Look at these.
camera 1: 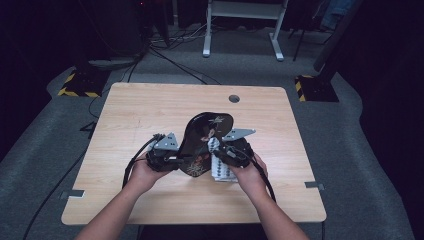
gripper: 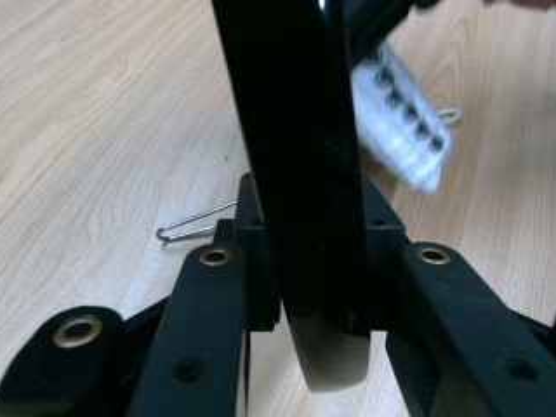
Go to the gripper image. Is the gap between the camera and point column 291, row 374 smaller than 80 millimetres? No
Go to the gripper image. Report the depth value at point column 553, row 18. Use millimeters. 358 millimetres
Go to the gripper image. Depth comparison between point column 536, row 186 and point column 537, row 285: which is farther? Point column 536, row 186
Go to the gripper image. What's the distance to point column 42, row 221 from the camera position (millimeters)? 216 millimetres
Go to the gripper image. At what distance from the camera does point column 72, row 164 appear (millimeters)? 239 millimetres
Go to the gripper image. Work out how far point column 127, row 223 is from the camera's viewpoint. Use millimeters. 218 millimetres
